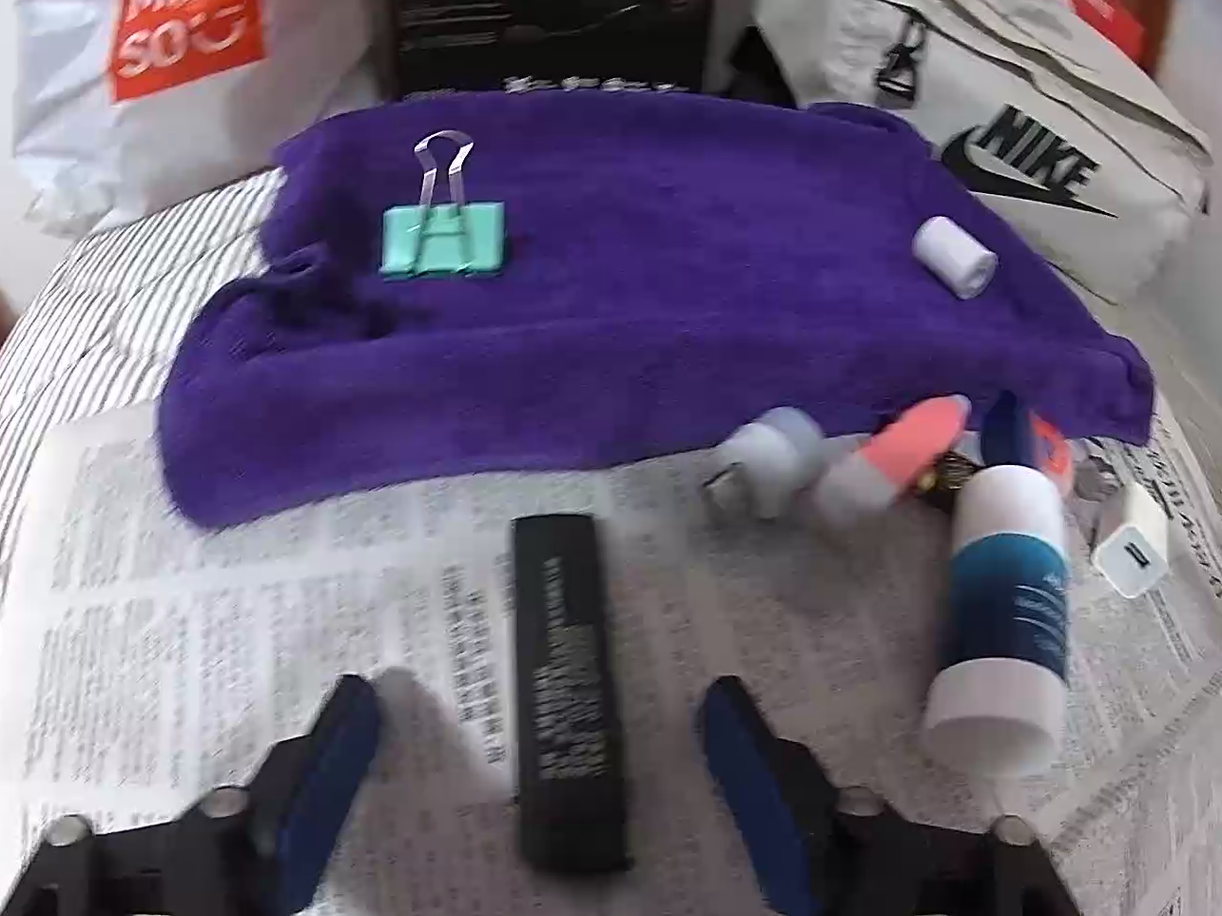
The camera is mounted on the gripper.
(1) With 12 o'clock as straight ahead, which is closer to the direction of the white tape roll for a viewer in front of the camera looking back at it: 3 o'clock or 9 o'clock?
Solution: 9 o'clock
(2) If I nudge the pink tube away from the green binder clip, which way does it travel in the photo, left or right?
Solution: right
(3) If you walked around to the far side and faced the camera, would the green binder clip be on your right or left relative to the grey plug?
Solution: right
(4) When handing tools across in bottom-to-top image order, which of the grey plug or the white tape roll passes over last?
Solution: the white tape roll
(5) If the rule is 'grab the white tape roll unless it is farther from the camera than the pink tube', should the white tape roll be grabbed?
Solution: no
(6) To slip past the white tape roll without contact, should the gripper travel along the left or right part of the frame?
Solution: left
